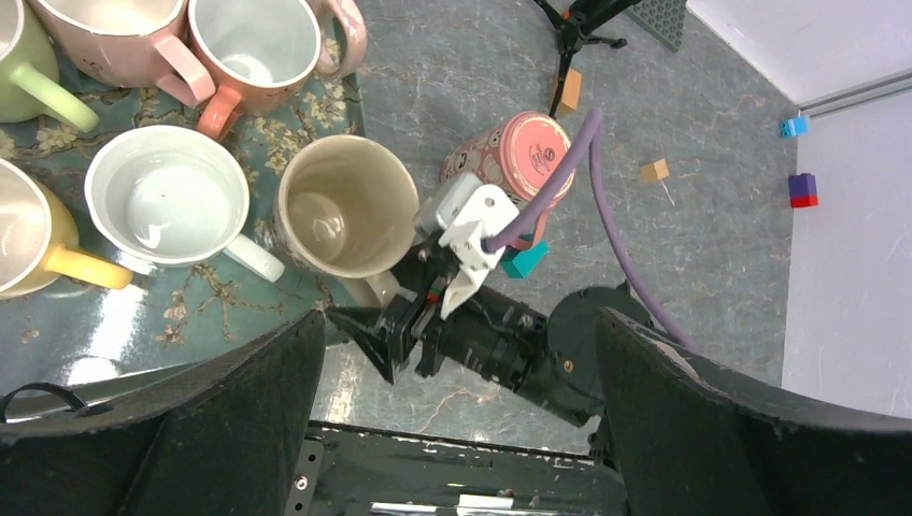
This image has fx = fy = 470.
Counting pixel columns from the left edge, does the cream mug located at (346, 199) sit in a lower-numbered column than the teal block located at (517, 260)?
=> yes
If one sentence says the patterned tray located at (86, 333) is not left of centre and another says the patterned tray located at (86, 333) is not right of centre, which sentence is wrong, the second or the first?
=> the first
If a cover slid in from the right edge of the image, would the teal block located at (517, 260) be hidden before or after the cream mug located at (346, 199)?
=> before
